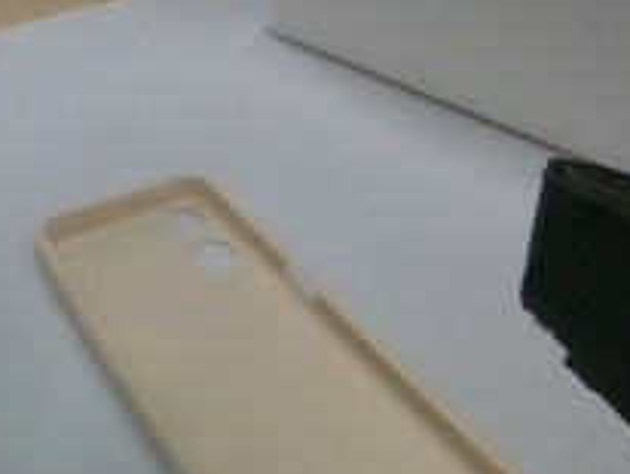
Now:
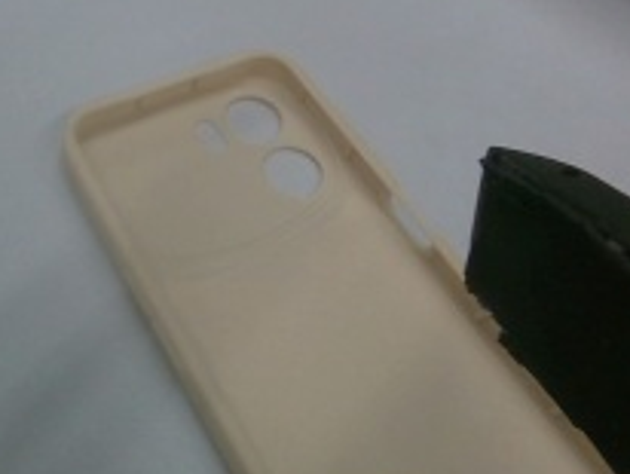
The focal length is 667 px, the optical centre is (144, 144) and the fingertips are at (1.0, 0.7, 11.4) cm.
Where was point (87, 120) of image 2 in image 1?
[54, 224]
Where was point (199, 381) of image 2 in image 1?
[136, 395]
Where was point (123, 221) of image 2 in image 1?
[82, 291]
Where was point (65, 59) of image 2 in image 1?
[41, 190]
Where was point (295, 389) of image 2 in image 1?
[213, 400]
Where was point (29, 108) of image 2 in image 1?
[12, 222]
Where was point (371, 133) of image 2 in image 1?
[276, 227]
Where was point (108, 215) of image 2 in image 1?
[70, 288]
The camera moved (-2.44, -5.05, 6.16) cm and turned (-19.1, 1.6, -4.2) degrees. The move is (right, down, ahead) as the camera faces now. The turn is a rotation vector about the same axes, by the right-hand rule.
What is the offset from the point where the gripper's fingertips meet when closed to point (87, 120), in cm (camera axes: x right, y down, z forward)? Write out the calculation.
Match in image 1: (54, 224)
Lens distortion: small
With the camera's turn undone = (54, 224) rotated by (19.1, -1.6, 4.2) degrees = (36, -9)
Parallax in y = -9 - 120 = -129 px
Pixels from centre = -9 - 144 = -153 px
Depth = (focal length * move down - pixels from centre * move ahead) / parallax = (667 * (-5.05) - (-153) * 6.16) / (-129) = (-3368.35 - (-942.48)) / (-129) = -2425.87 / (-129) = 18.8 cm
Right of the camera = (x - centre x) * depth / focal length = (87 - 144) * 18.8 / 667 = -1.6 cm
Down from the camera = (y - centre y) * depth / focal length = (120 - 144) * 18.8 / 667 = -0.7 cm
Offset = (right, down, depth) - fingertips = (-1.6, -0.7, 18.8) - (1.0, 0.7, 11.4) = (-2.6, -1.4, 7.4) cm
Would the fingertips close on that exact spot? no
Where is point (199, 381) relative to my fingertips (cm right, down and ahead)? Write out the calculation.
Match in image 1: (136, 395)
Lens distortion: small
With the camera's turn undone = (136, 395) rotated by (19.1, -1.6, 4.2) degrees = (109, 160)
Parallax in y = 160 - 381 = -221 px
Pixels from centre = 160 - 144 = 16 px
Depth = (focal length * move down - pixels from centre * move ahead) / parallax = (667 * (-5.05) - 16 * 6.16) / (-221) = (-3368.35 - 98.56) / (-221) = -3466.91 / (-221) = 15.7 cm
Right of the camera = (x - centre x) * depth / focal length = (199 - 144) * 15.7 / 667 = 1.3 cm
Down from the camera = (y - centre y) * depth / focal length = (381 - 144) * 15.7 / 667 = 5.6 cm
Offset = (right, down, depth) - fingertips = (1.3, 5.6, 15.7) - (1.0, 0.7, 11.4) = (0.3, 4.9, 4.3) cm
Would the fingertips close on that exact spot? no
